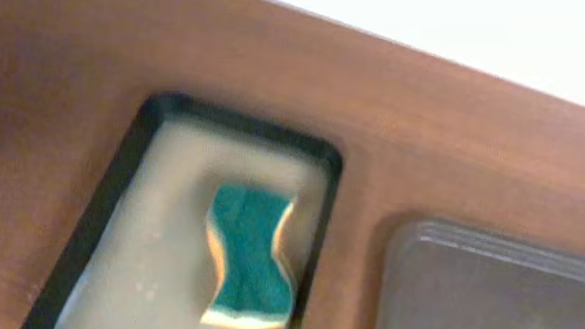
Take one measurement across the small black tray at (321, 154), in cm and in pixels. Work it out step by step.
Physical span ≈ 19.2 cm
Edges: (73, 234), (307, 297)
Span in pixels = √((307 − 73)² + (297 − 234)²) = 242 px
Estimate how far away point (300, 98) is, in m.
0.474
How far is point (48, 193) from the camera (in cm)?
38.1
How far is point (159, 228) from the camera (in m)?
0.385
